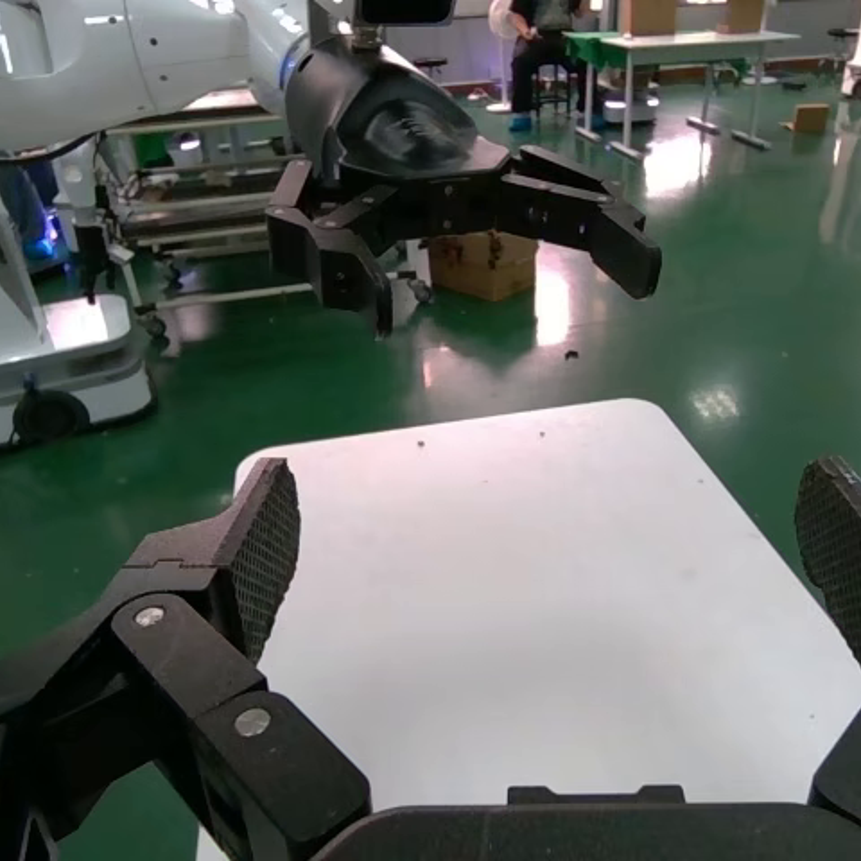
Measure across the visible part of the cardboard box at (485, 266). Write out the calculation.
Physical size ≈ 43.5 cm
Edge pixels: (431, 266), (535, 266)
Size in the image = 535 - 431 = 104 px
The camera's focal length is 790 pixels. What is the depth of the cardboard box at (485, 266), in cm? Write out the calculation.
Distance = focal length × physical size / size in the image = 790 × 43.5 / 104 = 330.4 cm
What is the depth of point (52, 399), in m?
2.27
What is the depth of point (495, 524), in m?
0.88
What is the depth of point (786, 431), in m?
2.14
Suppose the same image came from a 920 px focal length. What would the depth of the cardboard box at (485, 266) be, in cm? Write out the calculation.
Distance = focal length × physical size / size in the image = 920 × 43.5 / 104 = 384.8 cm
